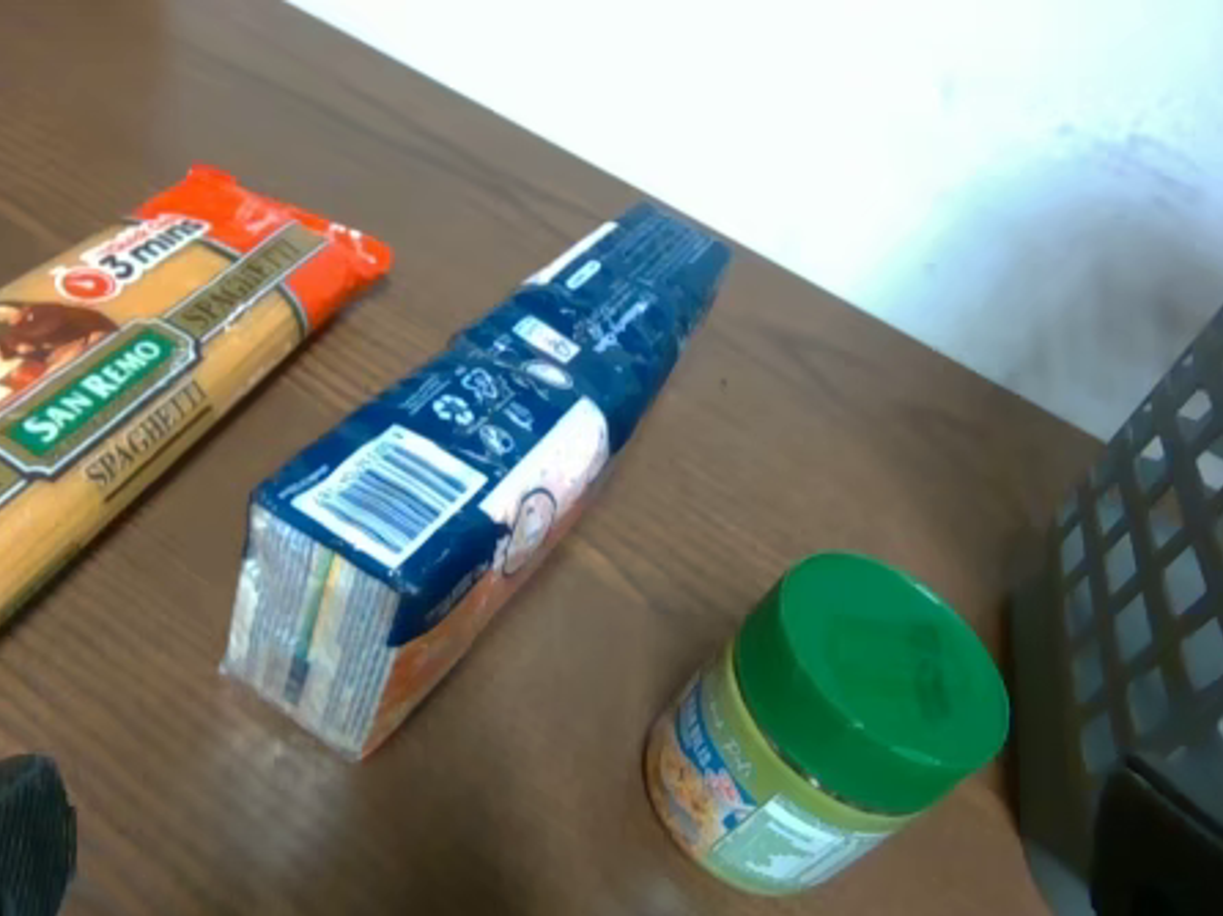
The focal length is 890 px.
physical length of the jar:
10.0 cm
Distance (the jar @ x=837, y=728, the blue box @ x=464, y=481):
11.0 cm
